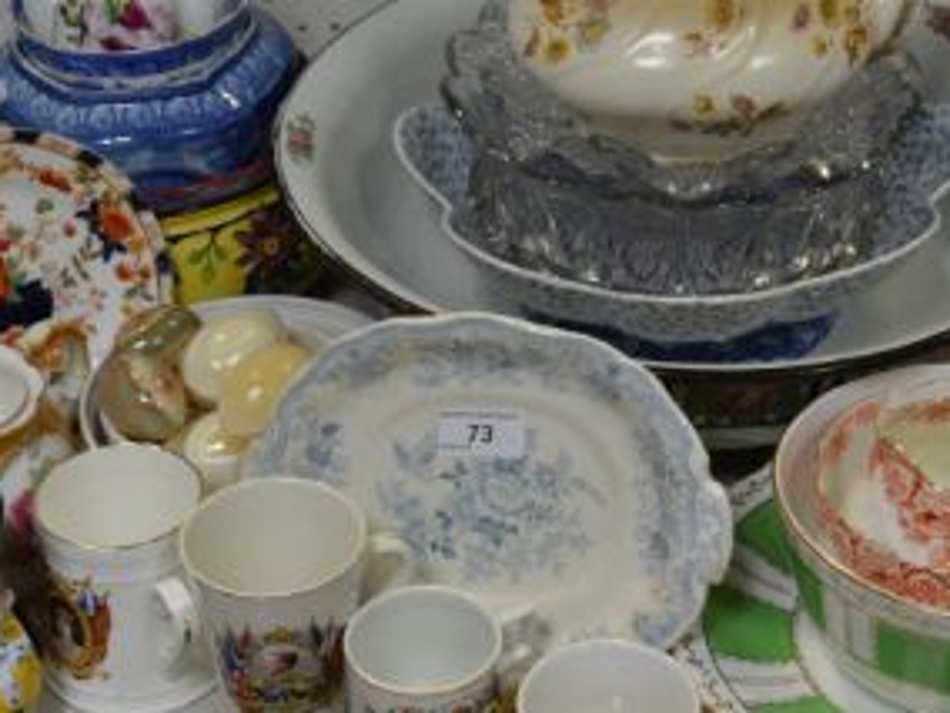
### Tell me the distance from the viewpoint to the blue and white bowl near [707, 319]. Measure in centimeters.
143 cm

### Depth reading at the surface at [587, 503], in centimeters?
141 cm

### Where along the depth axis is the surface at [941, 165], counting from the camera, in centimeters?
153 cm

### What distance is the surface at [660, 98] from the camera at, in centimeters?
139 cm

